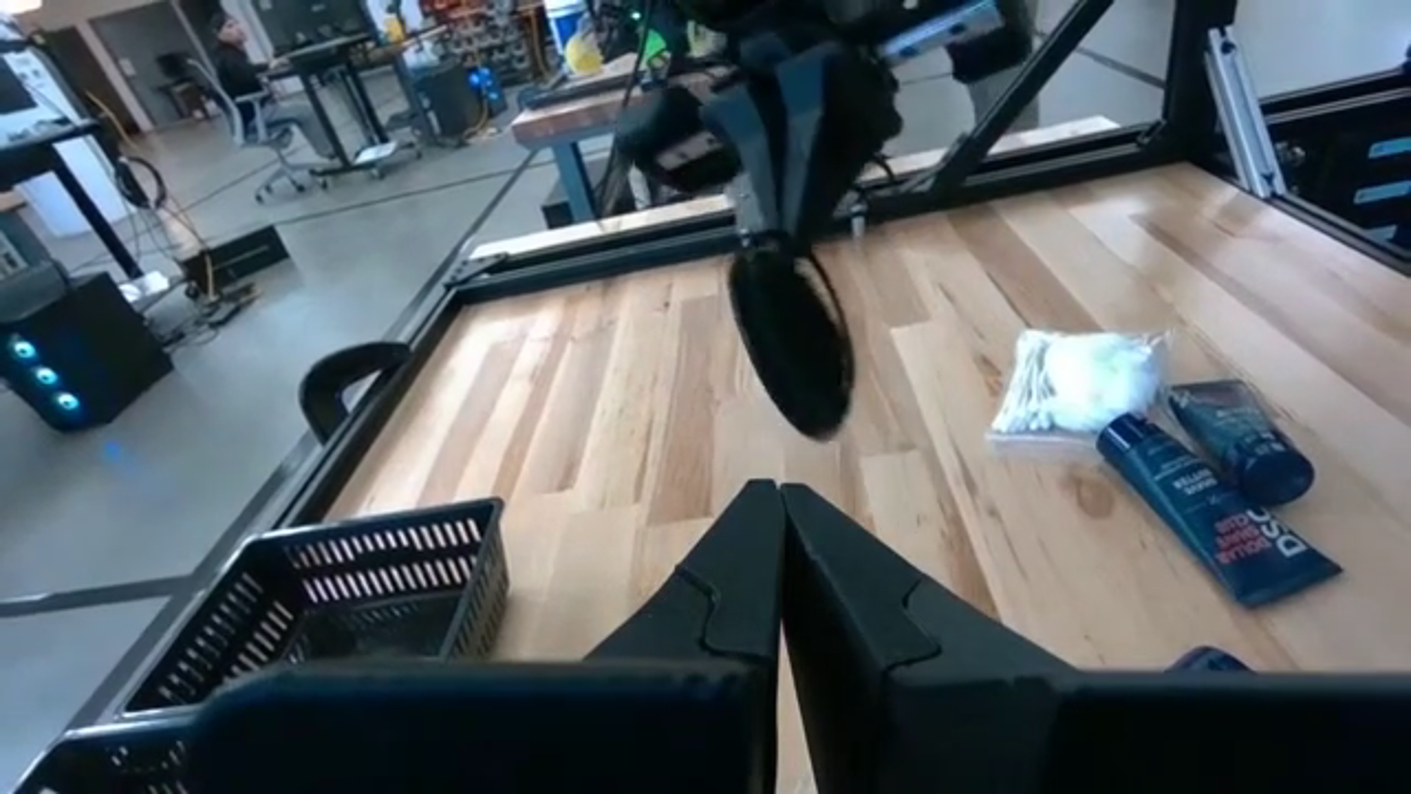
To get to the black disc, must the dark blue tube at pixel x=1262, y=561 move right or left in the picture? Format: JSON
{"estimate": "left"}

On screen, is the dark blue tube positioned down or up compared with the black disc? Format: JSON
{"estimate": "down"}

